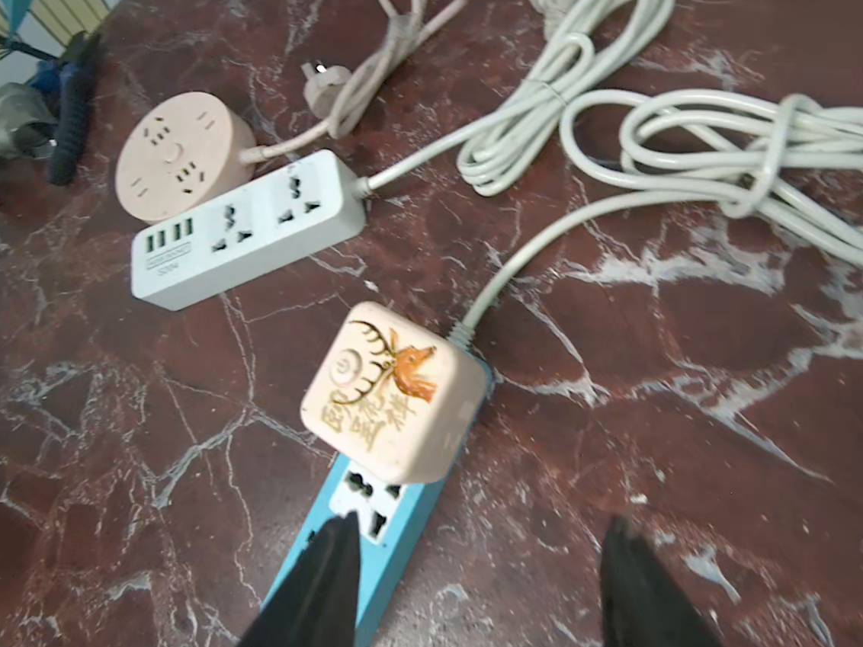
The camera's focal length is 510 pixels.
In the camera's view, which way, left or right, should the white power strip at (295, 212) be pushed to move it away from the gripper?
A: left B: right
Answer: A
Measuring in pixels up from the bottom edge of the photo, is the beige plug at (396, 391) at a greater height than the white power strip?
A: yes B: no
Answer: B
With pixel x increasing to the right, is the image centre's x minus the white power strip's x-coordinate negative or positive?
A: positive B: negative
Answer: A
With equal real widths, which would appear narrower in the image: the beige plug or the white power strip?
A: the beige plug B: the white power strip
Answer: B
